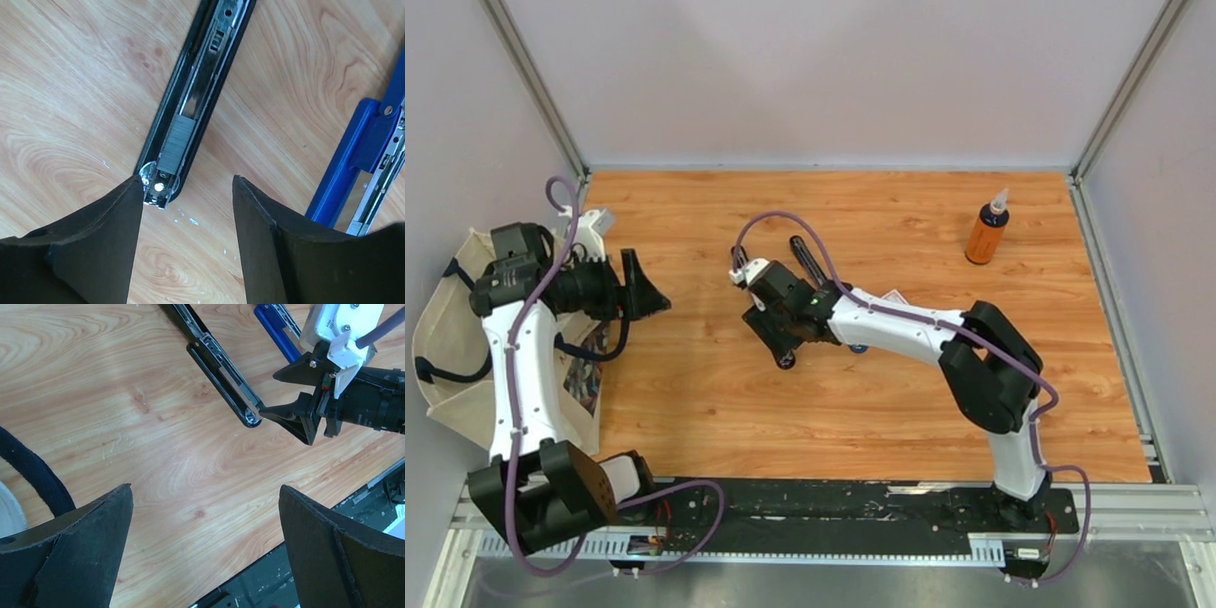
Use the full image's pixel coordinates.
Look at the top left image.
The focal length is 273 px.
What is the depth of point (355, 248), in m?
0.042
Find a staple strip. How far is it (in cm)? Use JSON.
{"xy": [173, 150], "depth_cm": 18.6}
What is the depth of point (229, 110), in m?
0.188
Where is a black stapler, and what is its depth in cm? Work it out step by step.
Location: (196, 94)
Edges: (166, 88), (214, 107)
Apparent span = √((214 − 166)² + (107 − 88)²) = 52 px
True span ≈ 3.3 cm
Depth = focal length × true span ÷ apparent span = 273 × 3.3 ÷ 52 = 17.3 cm
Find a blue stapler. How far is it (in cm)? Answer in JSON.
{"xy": [390, 127], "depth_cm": 16.8}
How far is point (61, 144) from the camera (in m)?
0.188
